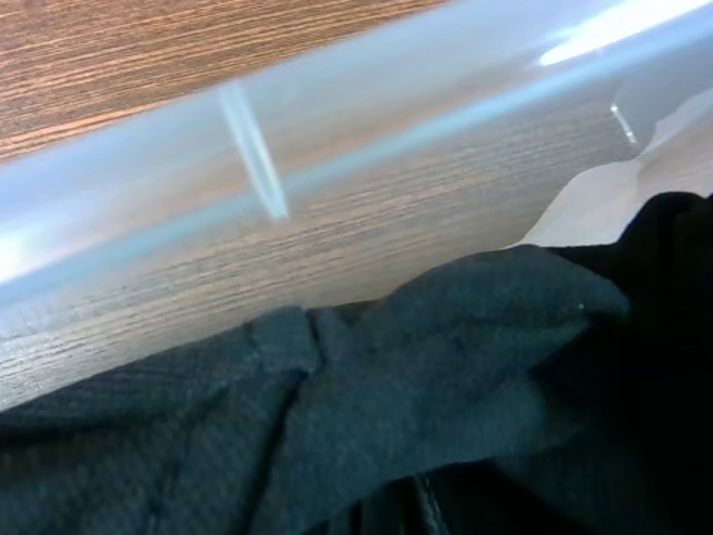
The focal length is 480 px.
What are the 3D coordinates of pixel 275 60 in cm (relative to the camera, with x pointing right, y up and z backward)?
(-3.0, 7.6, -17.8)

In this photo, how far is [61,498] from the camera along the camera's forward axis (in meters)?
0.062

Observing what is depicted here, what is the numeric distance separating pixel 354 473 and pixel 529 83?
6.39 inches

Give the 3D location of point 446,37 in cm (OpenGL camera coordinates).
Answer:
(3.4, 8.6, -18.1)

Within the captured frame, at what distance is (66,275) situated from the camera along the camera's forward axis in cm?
16.2

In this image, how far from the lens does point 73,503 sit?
0.202 ft

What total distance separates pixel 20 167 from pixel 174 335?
0.271ft

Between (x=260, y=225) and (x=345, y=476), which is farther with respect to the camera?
(x=260, y=225)

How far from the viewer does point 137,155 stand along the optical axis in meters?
0.170

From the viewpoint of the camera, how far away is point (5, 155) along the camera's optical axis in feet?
0.554

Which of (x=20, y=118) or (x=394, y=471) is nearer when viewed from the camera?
(x=394, y=471)

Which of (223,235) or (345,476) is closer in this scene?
(345,476)

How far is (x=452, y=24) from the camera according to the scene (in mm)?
182

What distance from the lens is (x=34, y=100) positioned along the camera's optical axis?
6.80 inches

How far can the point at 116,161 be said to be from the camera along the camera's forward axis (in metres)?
0.169

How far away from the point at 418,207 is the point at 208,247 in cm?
7.4

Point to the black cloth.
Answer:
[474,387]

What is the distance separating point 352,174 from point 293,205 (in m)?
0.024
